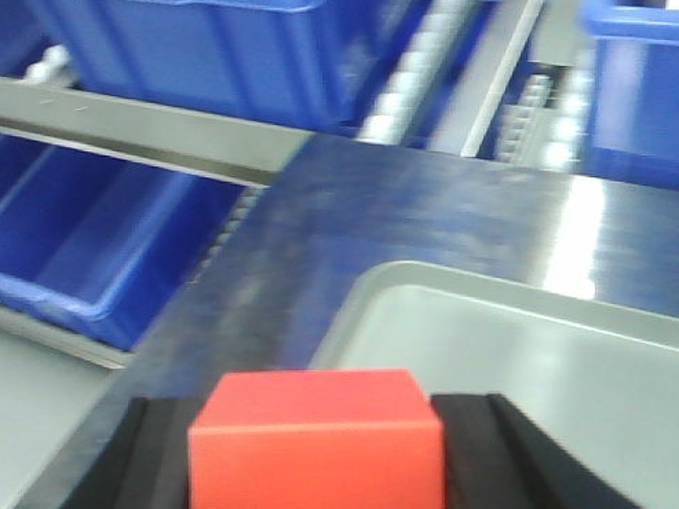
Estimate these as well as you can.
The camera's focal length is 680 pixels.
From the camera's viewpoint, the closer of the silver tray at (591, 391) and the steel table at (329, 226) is the silver tray.
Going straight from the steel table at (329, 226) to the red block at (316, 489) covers 40.3 centimetres.
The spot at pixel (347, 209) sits 50.3 centimetres from the camera.
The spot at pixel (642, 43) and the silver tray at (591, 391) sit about 20.7 centimetres from each other.
